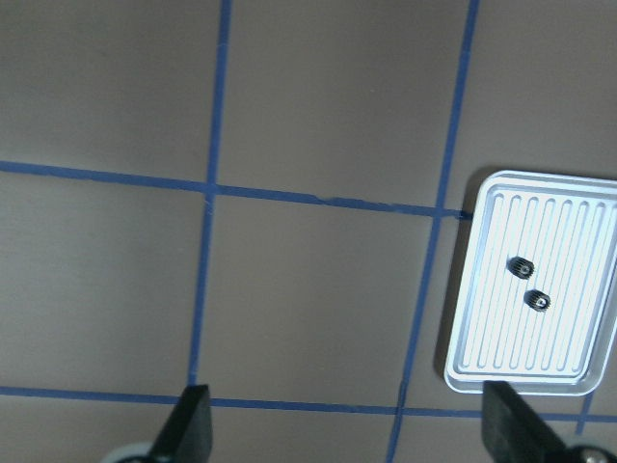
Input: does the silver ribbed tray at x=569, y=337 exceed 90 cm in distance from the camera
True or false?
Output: False
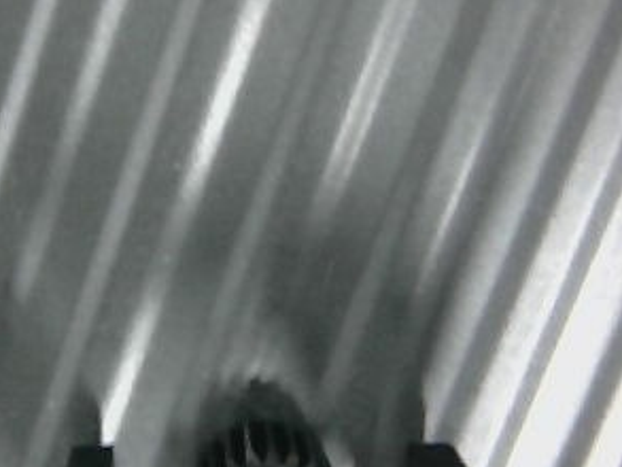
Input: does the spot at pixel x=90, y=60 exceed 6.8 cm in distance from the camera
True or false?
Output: True
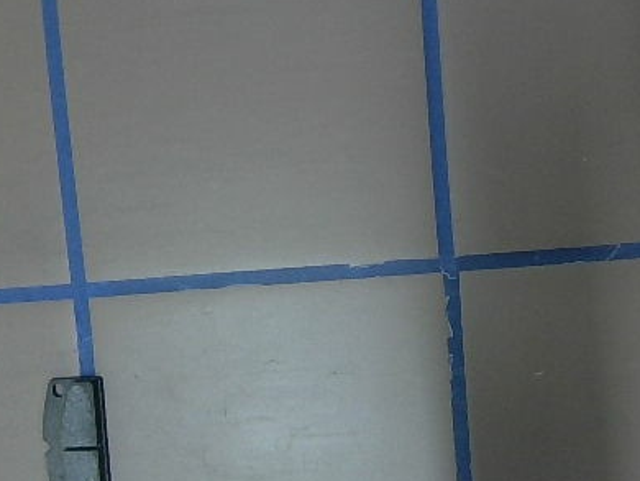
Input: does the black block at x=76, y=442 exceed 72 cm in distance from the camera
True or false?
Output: False
